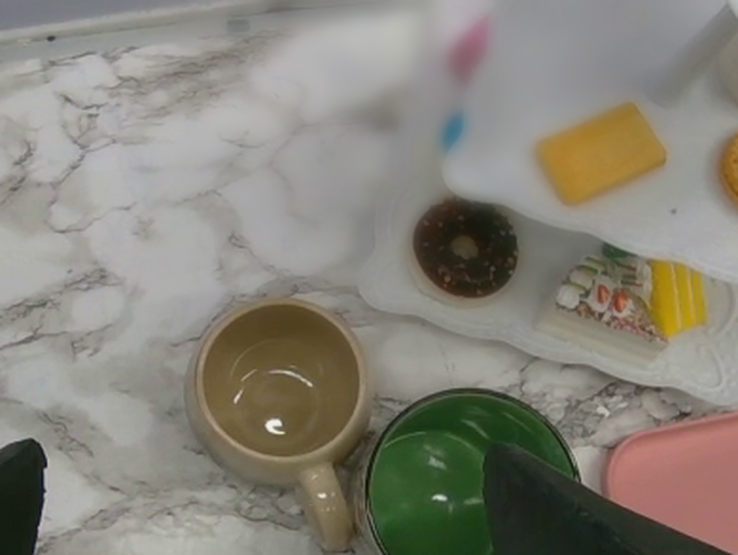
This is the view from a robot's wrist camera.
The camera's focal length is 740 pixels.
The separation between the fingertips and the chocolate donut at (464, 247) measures 34.6cm.
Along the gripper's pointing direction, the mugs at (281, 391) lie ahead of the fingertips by 19.2cm.
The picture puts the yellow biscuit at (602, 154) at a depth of 35.5cm.
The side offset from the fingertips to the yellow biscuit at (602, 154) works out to 15.5cm to the right.
